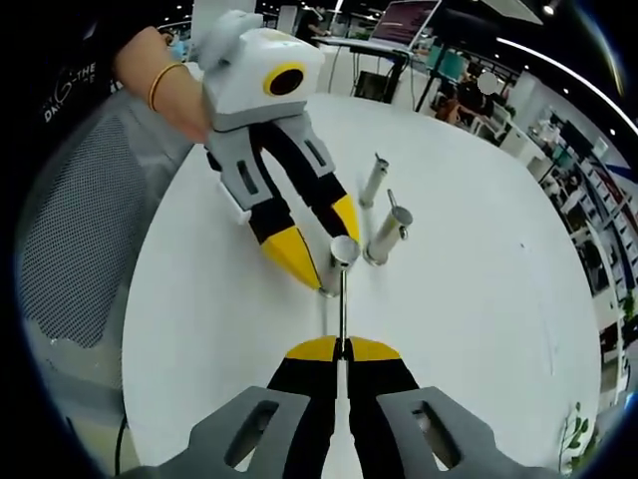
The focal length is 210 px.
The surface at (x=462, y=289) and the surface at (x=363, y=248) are 128 millimetres apart.
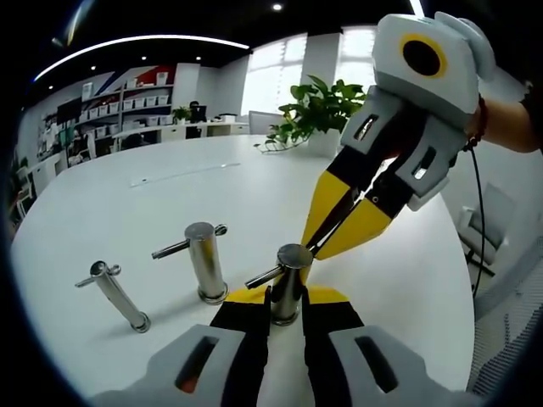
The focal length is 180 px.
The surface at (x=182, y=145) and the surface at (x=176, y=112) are 2841 millimetres apart.
